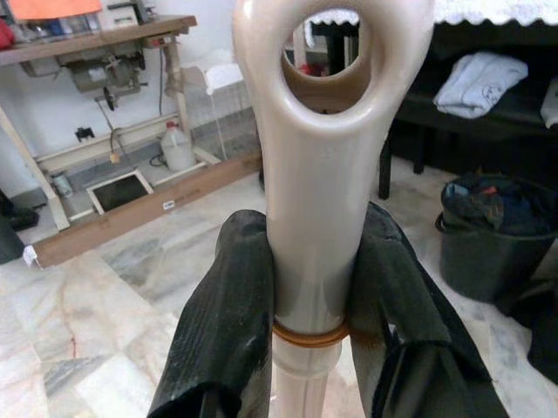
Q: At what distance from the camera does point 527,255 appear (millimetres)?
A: 829 mm
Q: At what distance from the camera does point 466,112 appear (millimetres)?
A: 926 mm
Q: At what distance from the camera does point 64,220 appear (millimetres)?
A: 1397 mm
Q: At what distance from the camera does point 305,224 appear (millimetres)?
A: 69 mm
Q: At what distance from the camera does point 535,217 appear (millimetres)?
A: 852 mm
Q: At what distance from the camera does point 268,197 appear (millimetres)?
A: 75 mm
